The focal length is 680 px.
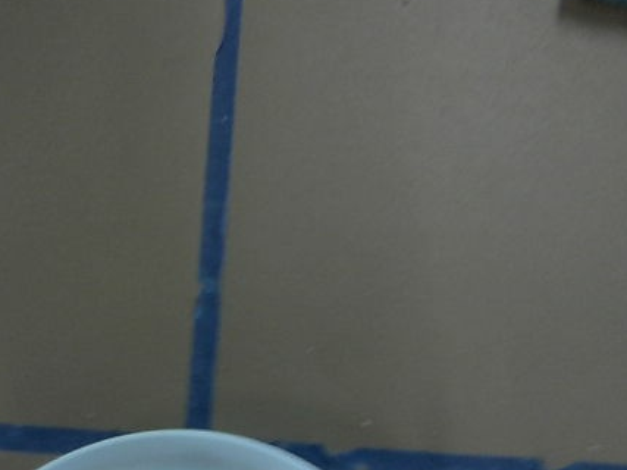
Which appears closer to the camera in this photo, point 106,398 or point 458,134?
point 106,398

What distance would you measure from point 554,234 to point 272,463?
13.8 centimetres

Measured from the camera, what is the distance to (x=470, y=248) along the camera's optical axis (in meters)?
0.266

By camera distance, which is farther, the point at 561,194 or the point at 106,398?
the point at 561,194

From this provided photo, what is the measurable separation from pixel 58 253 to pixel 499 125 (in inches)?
7.18

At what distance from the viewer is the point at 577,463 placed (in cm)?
24.9

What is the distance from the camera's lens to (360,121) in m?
0.277

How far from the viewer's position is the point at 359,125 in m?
0.277

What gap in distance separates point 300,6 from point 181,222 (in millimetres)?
105

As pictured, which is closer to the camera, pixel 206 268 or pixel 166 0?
pixel 206 268

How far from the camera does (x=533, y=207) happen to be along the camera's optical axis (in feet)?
0.890

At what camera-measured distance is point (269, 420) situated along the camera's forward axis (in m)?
0.248

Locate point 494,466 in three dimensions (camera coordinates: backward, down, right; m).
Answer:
(-0.247, 0.084, 0.065)

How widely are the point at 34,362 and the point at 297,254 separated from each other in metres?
0.108

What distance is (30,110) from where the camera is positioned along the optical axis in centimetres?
27.3

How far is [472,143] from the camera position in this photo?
0.907 feet

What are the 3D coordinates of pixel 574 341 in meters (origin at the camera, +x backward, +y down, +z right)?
(-0.259, 0.040, 0.098)

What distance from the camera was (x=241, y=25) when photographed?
0.937ft

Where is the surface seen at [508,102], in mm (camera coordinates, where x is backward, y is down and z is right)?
(-281, -53, 78)

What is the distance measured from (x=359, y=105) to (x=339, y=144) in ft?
0.061

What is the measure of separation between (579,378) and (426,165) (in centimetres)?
9.8
